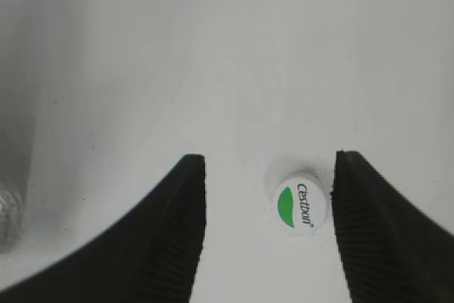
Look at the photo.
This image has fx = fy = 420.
lateral correction for the cap near (x=299, y=205): right
the cap near (x=299, y=205) approach-axis distance ahead of gripper: 7.6 cm
